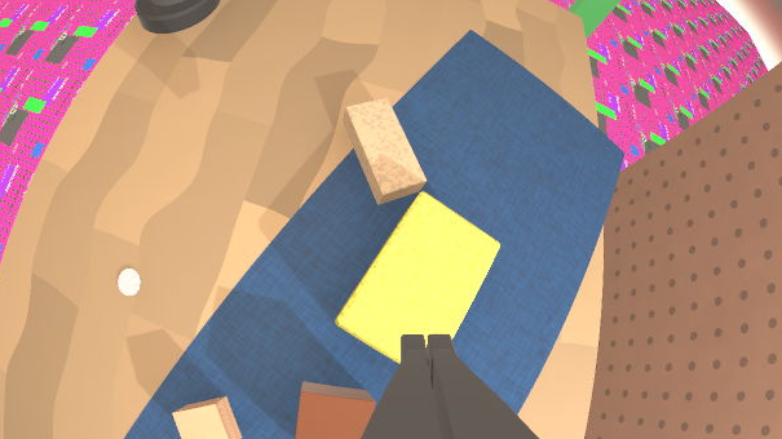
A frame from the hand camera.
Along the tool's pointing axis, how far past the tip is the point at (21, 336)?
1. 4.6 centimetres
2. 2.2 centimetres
2. 2.2 centimetres
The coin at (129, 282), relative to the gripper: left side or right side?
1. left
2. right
1. left
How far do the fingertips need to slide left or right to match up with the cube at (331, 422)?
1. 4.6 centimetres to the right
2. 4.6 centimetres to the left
2. 4.6 centimetres to the left
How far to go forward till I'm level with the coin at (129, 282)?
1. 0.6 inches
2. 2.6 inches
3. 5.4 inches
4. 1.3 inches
2. 2.6 inches
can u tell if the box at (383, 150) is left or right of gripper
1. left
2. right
1. left
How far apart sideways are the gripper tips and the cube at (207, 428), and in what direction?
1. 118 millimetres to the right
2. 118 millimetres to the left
2. 118 millimetres to the left
